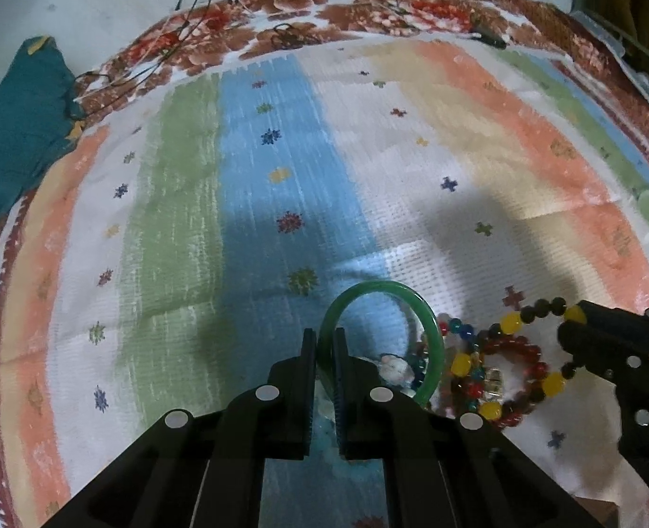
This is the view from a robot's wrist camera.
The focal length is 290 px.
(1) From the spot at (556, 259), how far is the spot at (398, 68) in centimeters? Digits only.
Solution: 32.6
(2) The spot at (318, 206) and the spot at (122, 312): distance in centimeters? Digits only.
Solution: 19.1
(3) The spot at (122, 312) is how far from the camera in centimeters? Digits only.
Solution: 20.1
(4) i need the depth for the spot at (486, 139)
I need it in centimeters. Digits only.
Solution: 25.7
